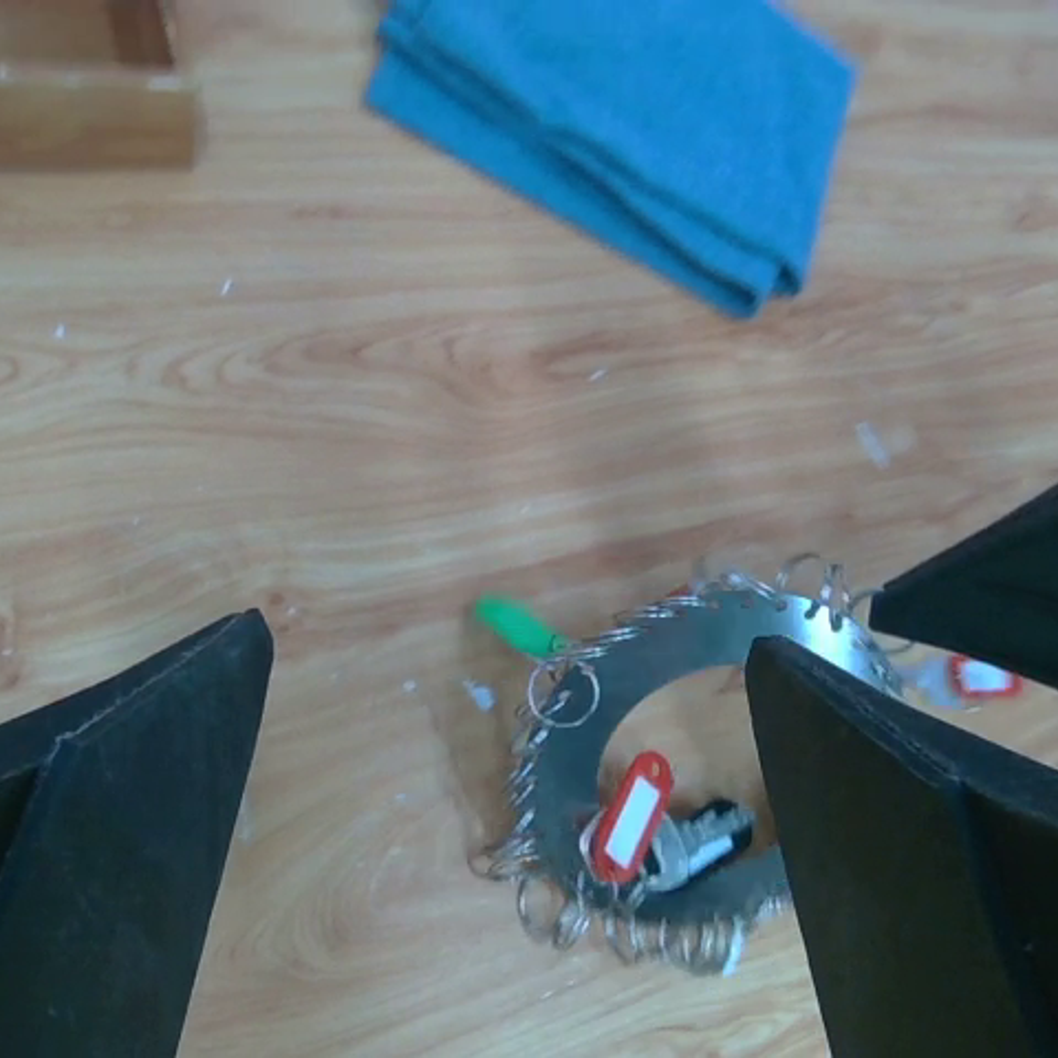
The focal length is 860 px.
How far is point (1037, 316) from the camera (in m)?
0.528
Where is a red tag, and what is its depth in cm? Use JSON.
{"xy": [622, 836], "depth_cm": 29.4}
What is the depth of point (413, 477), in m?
0.348
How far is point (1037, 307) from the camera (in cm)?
53.1
